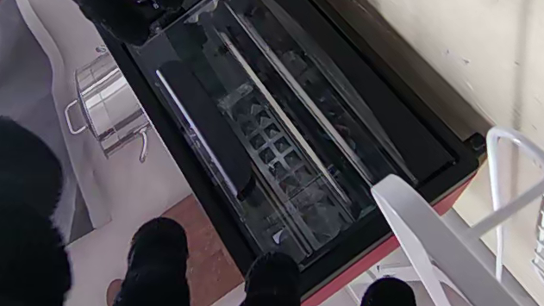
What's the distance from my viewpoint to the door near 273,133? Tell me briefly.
The camera is separated from the door near 273,133 by 35.4 centimeters.
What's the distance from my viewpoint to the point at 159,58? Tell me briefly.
The camera is separated from the point at 159,58 by 40.3 centimeters.
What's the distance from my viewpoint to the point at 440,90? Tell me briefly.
The camera is separated from the point at 440,90 by 34.7 centimeters.
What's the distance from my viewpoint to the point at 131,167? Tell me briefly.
The camera is separated from the point at 131,167 by 74.2 centimeters.
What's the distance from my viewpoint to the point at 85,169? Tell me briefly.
The camera is separated from the point at 85,169 by 77.5 centimeters.
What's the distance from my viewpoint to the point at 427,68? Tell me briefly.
The camera is separated from the point at 427,68 by 34.3 centimeters.
